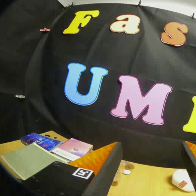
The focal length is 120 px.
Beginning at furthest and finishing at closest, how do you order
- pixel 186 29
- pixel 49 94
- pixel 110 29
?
pixel 49 94 → pixel 110 29 → pixel 186 29

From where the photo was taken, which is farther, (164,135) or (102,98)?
(102,98)

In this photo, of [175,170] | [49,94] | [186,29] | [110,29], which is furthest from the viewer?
[49,94]

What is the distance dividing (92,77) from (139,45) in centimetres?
42.2

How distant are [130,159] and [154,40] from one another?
3.262 feet

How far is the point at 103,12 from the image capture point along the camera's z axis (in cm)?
91.0

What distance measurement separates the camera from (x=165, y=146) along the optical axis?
2.204ft

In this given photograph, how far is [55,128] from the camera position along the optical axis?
1079 mm

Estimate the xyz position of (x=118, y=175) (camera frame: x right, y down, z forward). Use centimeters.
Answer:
(4.5, 42.7, 48.7)

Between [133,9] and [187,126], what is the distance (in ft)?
3.932

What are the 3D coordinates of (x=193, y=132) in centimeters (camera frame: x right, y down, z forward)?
(59.8, 28.1, 60.4)

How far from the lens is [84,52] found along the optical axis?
932 millimetres

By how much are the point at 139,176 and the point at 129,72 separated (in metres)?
0.737

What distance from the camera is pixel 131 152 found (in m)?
0.764

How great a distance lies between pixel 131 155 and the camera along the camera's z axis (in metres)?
0.765

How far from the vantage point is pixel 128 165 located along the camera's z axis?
1.803 feet

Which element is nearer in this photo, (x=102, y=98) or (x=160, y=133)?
(x=160, y=133)

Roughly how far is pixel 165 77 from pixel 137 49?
0.307 meters

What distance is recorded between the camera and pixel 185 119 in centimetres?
62.9

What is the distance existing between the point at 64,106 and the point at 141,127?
24.45 inches

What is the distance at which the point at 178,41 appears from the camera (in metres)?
0.649

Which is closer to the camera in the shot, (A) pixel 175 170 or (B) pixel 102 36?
(A) pixel 175 170

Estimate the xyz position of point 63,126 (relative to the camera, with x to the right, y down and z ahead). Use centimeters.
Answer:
(-31.4, 27.0, 101.4)
